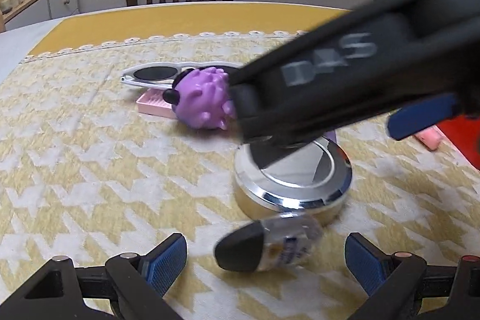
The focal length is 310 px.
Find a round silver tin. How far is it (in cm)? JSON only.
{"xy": [292, 177], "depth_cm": 18.7}
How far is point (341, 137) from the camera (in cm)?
26.1
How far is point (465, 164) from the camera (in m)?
0.252
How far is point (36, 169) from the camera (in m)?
0.200
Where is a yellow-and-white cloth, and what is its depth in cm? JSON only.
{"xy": [61, 177], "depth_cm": 19.8}
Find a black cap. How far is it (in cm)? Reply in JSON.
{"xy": [240, 248], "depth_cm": 13.0}
